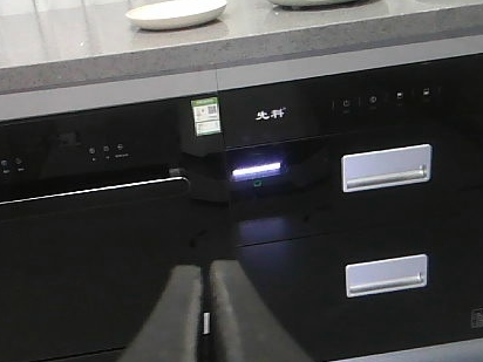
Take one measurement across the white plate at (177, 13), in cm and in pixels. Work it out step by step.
Real size ≈ 17.0 cm
Edges: (131, 20), (224, 7)
Apparent size = √((224 - 131)² + (20 - 7)²) = 94 px
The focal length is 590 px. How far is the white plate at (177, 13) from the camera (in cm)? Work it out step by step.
Depth = focal length · real size / apparent size = 590 · 17.0 / 94 = 106.7 cm
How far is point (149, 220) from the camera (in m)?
1.069
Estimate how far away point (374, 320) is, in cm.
121.4
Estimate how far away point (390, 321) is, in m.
1.218
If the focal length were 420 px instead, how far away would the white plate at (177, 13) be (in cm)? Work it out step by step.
Depth = focal length · real size / apparent size = 420 · 17.0 / 94 = 76.0 cm
